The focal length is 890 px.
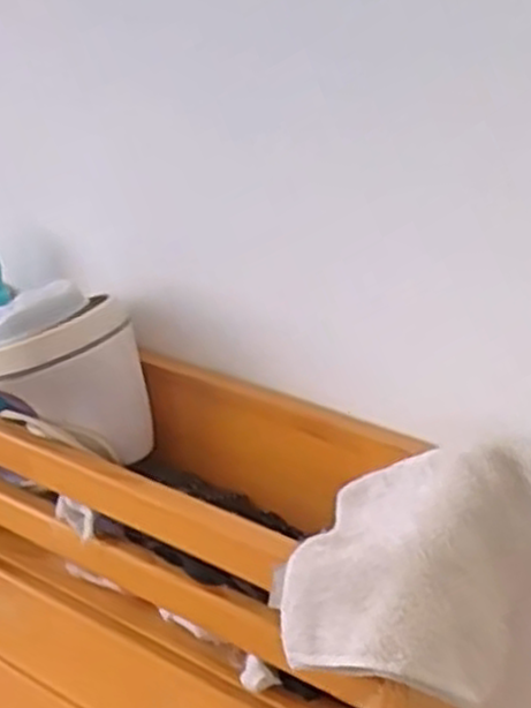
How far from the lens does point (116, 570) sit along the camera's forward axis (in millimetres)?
581

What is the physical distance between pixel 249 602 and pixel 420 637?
14.3 cm

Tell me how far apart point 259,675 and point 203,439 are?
6.45 inches

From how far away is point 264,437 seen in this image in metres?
0.590

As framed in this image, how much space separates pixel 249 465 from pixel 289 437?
0.041 meters

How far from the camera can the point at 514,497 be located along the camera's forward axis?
47.0 cm

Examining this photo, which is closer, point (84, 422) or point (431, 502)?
point (431, 502)

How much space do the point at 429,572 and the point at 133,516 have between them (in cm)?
21.0

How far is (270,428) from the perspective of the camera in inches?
23.03

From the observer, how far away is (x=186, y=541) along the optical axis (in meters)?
0.539

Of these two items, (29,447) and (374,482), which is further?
(29,447)

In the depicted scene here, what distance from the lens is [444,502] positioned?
1.485 feet

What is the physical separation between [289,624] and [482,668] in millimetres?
99

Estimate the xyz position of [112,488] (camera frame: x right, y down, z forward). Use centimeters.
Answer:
(-9.8, 8.8, 56.3)

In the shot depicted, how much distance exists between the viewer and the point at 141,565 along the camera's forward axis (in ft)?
1.859

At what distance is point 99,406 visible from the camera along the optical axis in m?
0.586

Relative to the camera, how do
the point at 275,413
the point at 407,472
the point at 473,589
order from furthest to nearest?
the point at 275,413
the point at 407,472
the point at 473,589

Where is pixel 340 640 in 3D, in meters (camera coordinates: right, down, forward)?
(0.037, 0.144, 0.434)

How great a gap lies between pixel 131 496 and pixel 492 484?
0.224 m

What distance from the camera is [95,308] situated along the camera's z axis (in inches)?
23.16

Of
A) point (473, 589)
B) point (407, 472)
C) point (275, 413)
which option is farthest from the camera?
point (275, 413)

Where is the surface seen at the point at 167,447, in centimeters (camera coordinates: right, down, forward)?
(-6.9, 6.8, 62.3)

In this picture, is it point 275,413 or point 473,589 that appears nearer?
point 473,589
